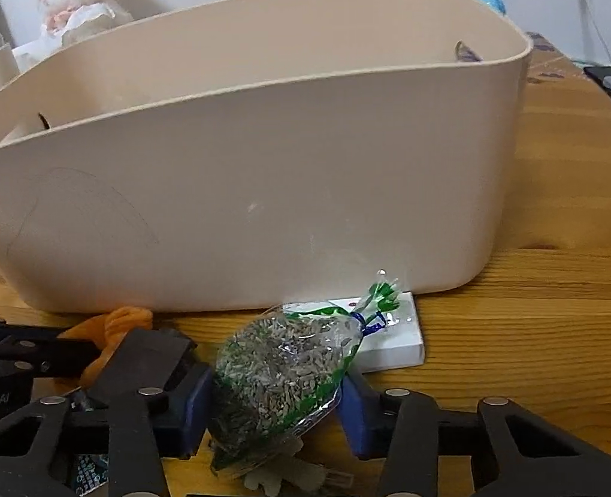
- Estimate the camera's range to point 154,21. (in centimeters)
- I'd estimate 28.9cm.
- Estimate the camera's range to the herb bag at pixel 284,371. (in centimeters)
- I'd estimate 13.2cm.
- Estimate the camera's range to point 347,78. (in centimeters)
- I'd estimate 12.5cm.
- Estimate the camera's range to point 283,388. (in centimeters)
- I'd estimate 12.9cm.
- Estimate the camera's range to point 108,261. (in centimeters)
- I'd estimate 18.5cm.
